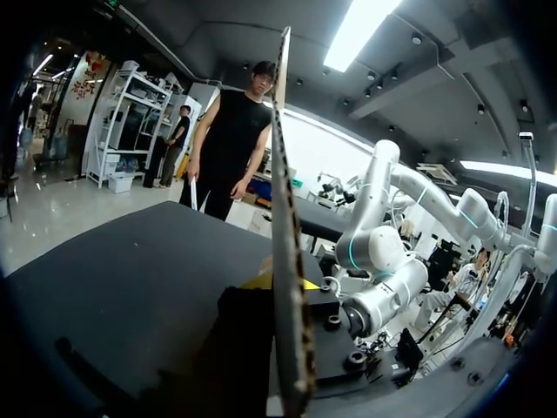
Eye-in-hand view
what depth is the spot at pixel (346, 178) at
It's about 482 cm away.
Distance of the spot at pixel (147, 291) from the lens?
Close to 25 cm.
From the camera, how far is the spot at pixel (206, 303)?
About 30 cm.
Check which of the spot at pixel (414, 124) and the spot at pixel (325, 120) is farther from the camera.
The spot at pixel (325, 120) is the more distant one.
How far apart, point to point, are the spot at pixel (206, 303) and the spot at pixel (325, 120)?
It's about 489 cm.
